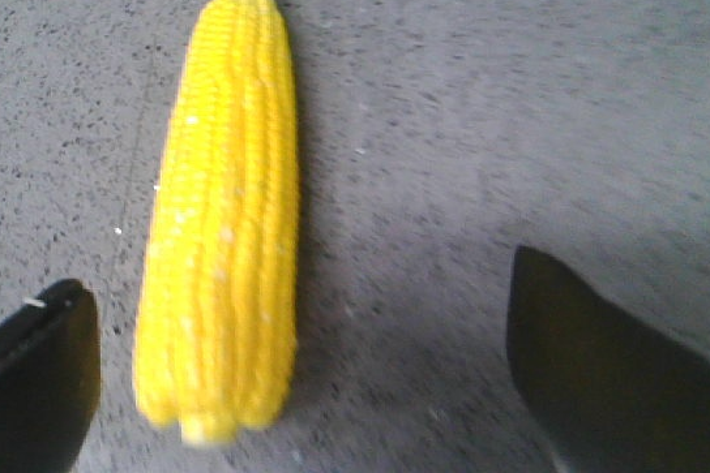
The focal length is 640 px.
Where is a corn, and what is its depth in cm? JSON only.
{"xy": [216, 330], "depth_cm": 19.1}
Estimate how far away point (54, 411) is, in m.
0.098
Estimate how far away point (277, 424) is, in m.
0.223
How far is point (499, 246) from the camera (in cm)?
23.8
